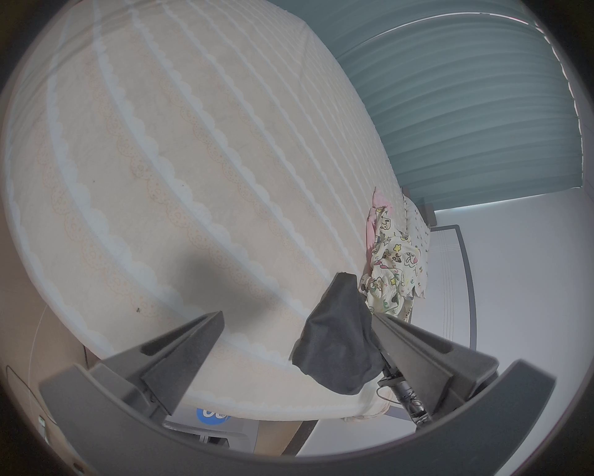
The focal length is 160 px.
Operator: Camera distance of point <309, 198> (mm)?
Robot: Around 263 mm.
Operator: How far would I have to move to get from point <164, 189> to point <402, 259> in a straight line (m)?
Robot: Around 0.475 m.
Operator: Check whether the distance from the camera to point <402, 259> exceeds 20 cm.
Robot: Yes.
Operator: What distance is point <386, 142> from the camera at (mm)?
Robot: Around 1203 mm.
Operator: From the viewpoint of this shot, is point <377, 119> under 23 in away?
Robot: No.
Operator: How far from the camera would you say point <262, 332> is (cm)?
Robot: Around 17.1 cm.
